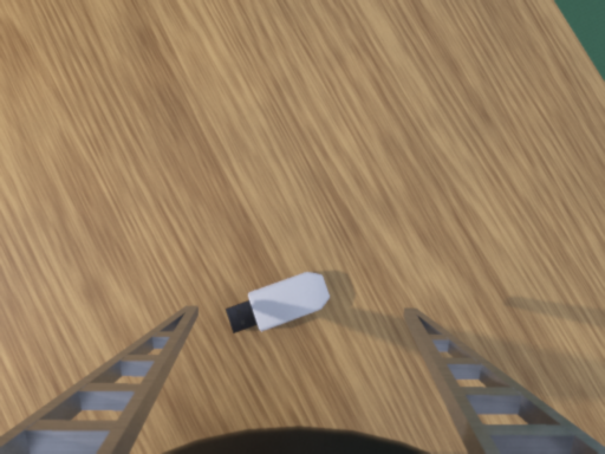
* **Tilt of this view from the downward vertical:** 10 deg
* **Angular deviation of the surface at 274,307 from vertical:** 90 deg
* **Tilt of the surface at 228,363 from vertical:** 90 deg
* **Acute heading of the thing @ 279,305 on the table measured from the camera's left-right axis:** 20 deg
